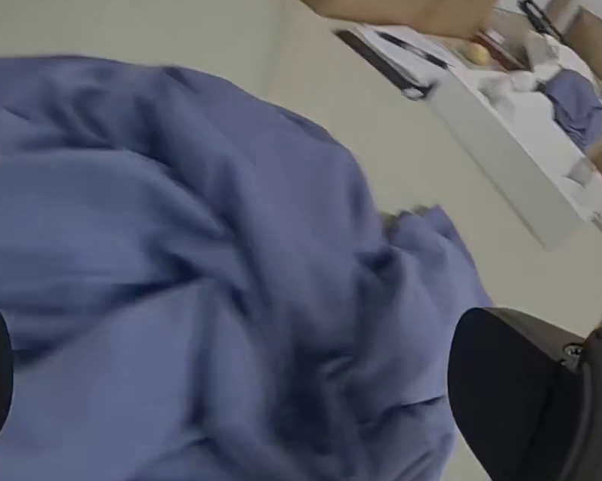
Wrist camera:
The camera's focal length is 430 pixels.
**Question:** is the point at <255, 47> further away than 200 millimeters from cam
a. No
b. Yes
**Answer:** b

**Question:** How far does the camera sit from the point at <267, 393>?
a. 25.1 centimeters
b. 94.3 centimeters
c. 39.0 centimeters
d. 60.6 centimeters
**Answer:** a

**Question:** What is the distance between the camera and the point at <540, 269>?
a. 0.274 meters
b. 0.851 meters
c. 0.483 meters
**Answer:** c

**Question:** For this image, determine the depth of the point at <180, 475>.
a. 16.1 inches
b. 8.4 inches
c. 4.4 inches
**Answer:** b

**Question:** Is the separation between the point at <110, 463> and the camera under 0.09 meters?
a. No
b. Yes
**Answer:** a

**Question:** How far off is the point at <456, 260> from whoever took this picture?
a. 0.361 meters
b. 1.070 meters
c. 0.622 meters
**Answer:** a

